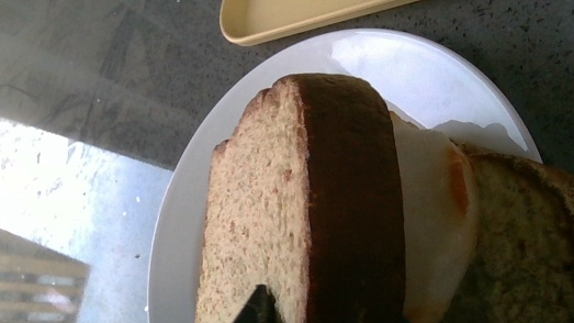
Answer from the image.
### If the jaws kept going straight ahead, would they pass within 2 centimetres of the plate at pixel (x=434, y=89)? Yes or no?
no

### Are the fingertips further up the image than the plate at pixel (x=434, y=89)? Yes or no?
no

